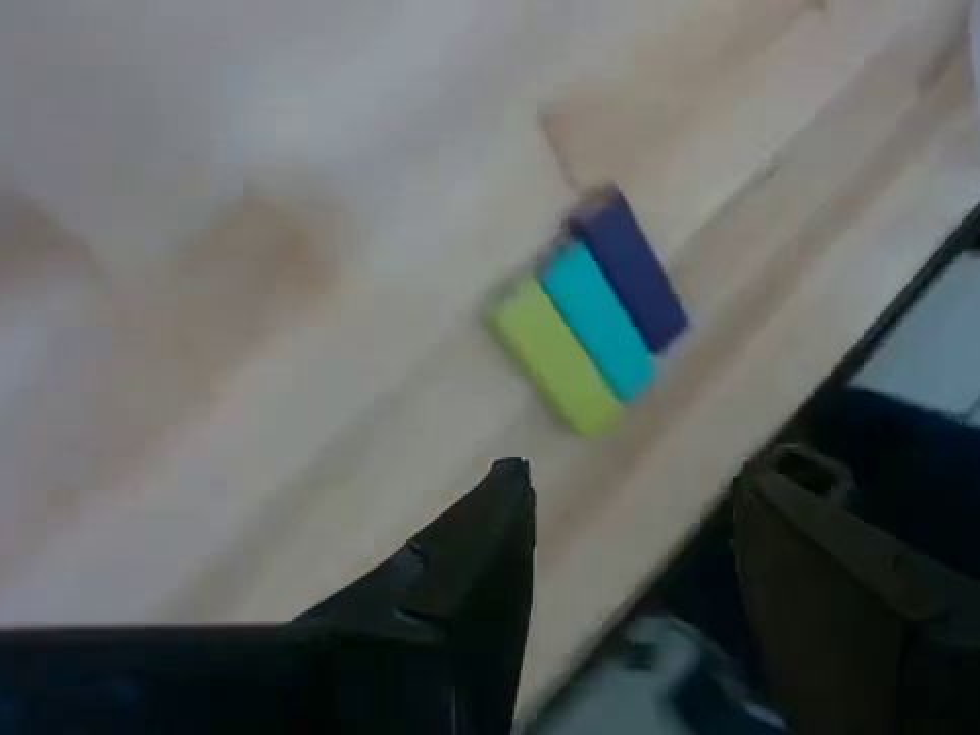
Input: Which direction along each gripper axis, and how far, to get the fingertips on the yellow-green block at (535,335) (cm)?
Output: 2.7 cm to the left / 2.1 cm down / 15.9 cm forward
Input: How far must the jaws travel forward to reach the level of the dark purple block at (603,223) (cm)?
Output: 17.3 cm
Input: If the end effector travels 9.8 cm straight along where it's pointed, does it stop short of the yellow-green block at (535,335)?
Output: yep
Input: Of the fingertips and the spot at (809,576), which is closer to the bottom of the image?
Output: the spot at (809,576)
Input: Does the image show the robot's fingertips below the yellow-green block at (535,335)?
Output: yep
